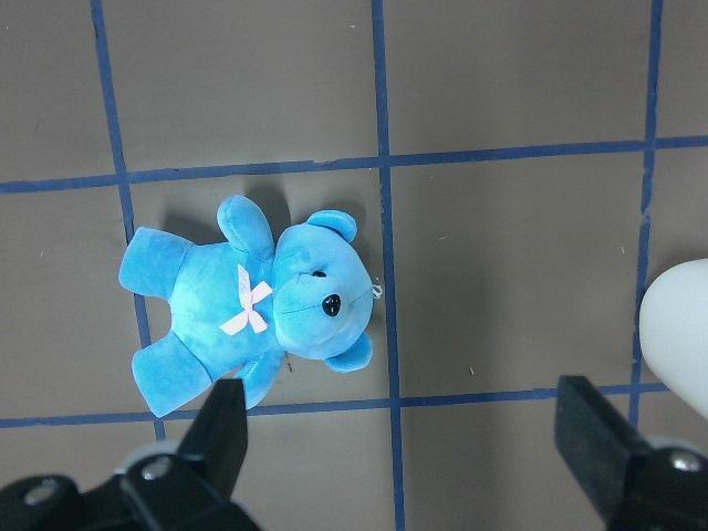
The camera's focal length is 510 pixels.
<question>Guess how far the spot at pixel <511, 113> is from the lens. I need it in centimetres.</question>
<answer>45.9</answer>
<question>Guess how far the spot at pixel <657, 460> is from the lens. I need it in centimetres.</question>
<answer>10.6</answer>
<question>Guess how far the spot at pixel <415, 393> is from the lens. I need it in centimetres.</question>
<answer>49.3</answer>
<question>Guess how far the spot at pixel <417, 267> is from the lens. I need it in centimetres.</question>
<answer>47.7</answer>
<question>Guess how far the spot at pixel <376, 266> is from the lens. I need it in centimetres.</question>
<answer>47.5</answer>
